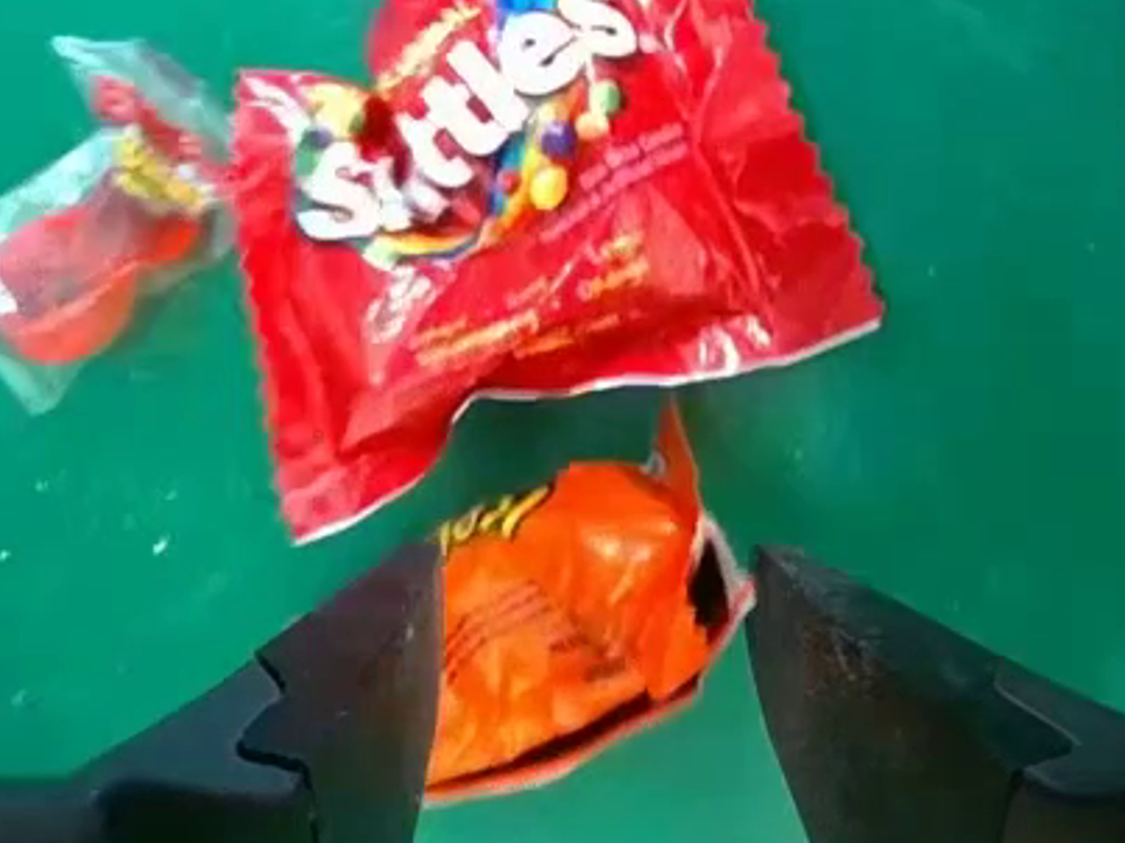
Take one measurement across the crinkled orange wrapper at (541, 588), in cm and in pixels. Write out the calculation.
Physical span ~ 3.5 cm
Endpoints: (496, 502), (621, 736)
Span in pixels = sqrt((621 - 496)**2 + (736 - 502)**2) = 265 px
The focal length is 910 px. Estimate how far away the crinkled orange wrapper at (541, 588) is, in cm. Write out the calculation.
Distance from the camera = focal length * physical span / span in pixels = 910 * 3.5 / 265 = 12.0 cm
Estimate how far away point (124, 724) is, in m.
0.166
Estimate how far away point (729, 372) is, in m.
0.115
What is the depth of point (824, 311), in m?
0.110
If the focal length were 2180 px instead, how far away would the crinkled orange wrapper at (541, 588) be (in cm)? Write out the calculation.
Distance from the camera = focal length * physical span / span in pixels = 2180 * 3.5 / 265 = 28.8 cm
